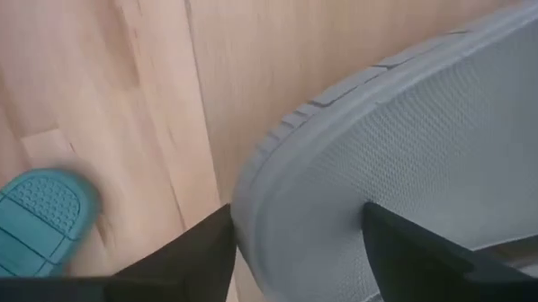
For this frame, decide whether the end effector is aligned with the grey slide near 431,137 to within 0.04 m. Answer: No.
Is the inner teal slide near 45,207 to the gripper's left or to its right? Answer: Left.
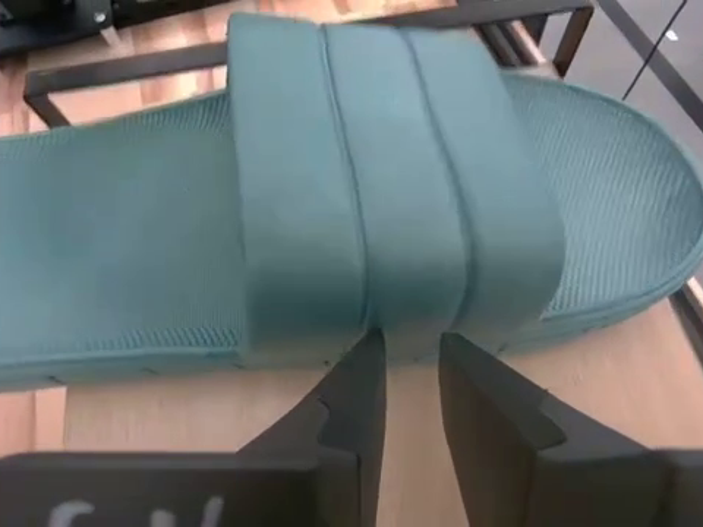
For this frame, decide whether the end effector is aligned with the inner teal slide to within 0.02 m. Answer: No.
